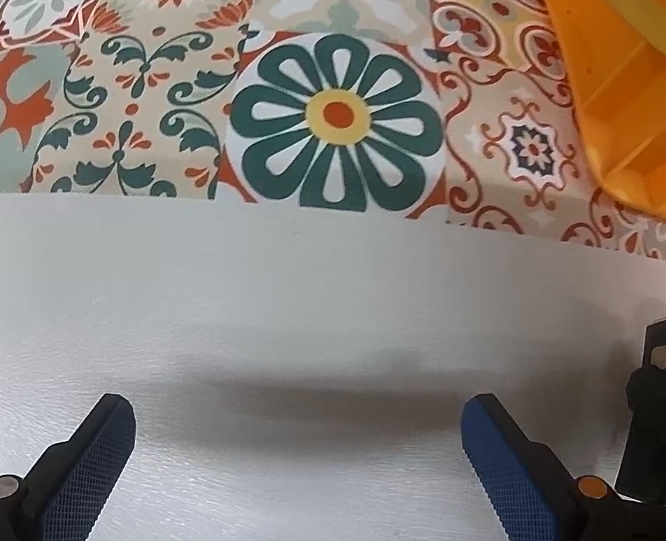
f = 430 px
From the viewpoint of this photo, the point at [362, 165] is 169 millimeters away.
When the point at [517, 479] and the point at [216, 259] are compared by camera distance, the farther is the point at [216, 259].
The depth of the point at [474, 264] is 164 millimeters.
